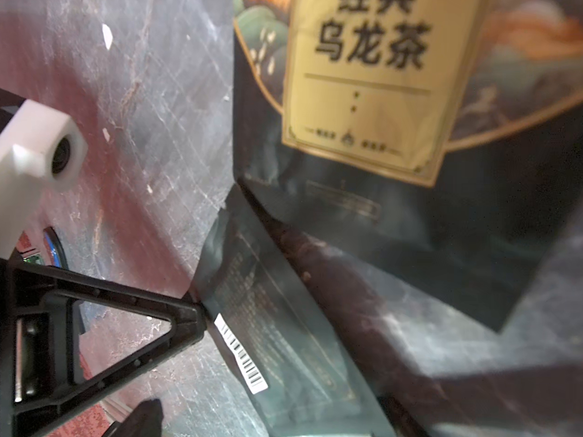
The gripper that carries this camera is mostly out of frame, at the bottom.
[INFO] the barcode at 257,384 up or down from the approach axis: down
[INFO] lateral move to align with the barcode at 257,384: 0.3 centimetres left
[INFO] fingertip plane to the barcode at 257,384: 3.5 centimetres
